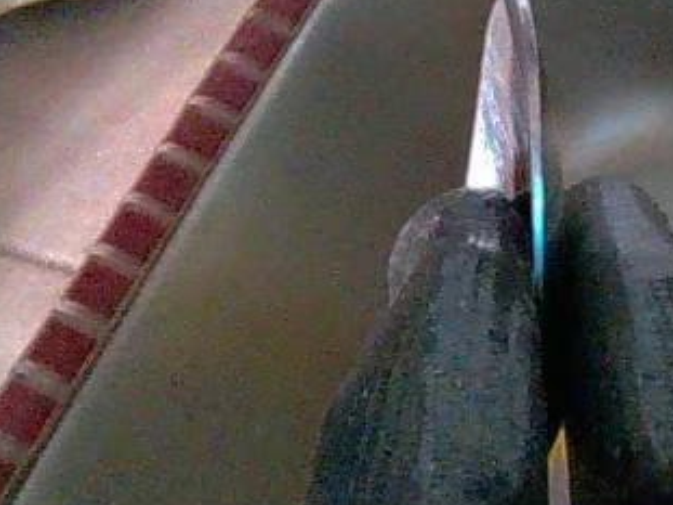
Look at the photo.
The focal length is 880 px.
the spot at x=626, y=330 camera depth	66 mm.
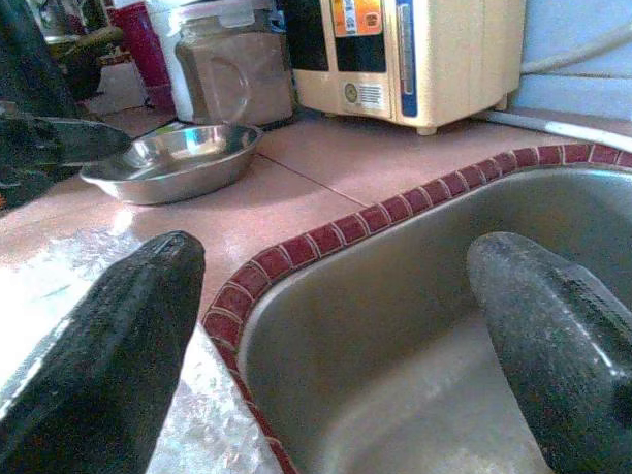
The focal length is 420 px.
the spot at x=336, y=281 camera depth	269 mm.
